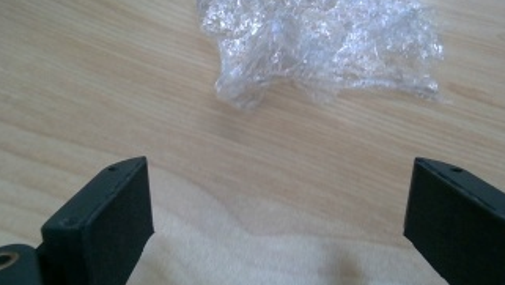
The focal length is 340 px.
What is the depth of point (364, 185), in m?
0.137
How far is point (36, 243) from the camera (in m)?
0.115
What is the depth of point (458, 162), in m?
0.147
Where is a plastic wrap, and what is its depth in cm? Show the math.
Position in the image: (328, 29)
Opposite edges: (214, 38), (438, 38)
Size in the image = 438 - 214 = 224 px
Real size: about 12.2 cm
Depth = focal length * real size / size in the image = 340 * 12.2 / 224 = 18.5 cm
